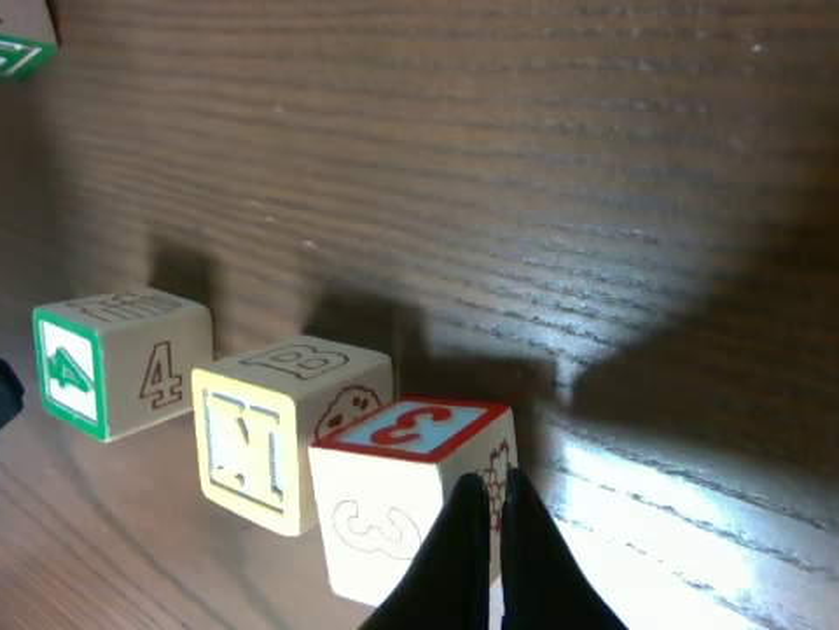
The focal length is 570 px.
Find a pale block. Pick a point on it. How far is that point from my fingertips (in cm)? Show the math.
Where the fingertips would meet: at (483, 521), depth ≈ 9.5 cm
Pale block: at (289, 391), depth ≈ 10.7 cm
Ahead = object depth - fingertip depth = 10.7 - 9.5 = 1.2 cm
Right of the fingertips ≈ -3.6 cm
Down from the fingertips ≈ -2.0 cm
Total distance = sqrt(ahead^2 + right^2 + down^2) = sqrt(1.2^2 + (-3.6)^2 + (-2.0)^2) = 4.3 cm
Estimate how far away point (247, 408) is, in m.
0.111
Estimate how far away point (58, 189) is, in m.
0.183
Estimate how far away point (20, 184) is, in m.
0.194
